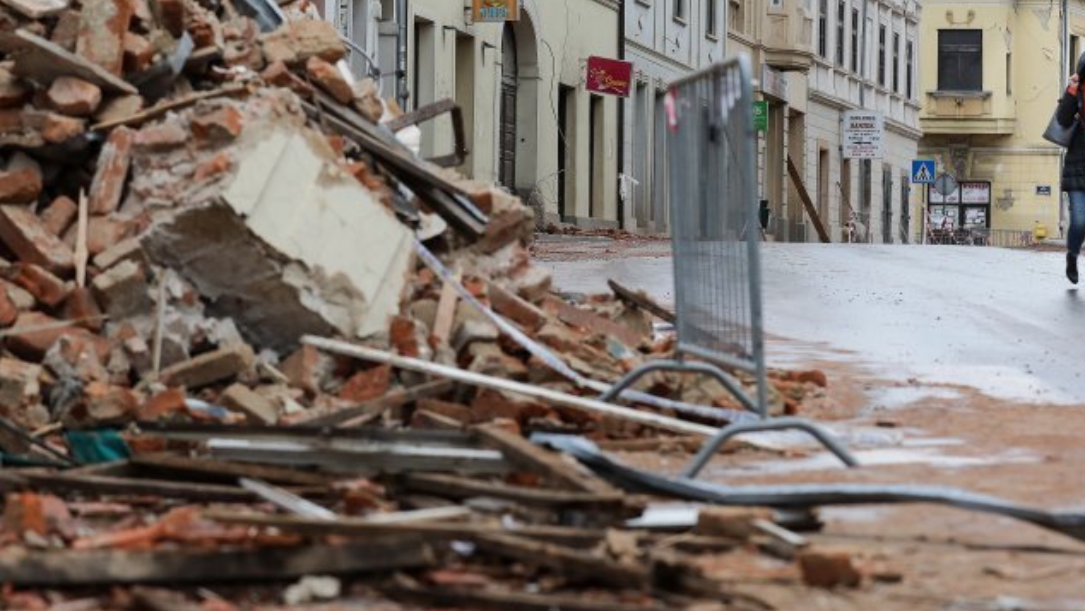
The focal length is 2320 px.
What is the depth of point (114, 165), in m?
8.95
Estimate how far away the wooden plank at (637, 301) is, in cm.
1121.9
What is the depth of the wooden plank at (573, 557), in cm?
496.1
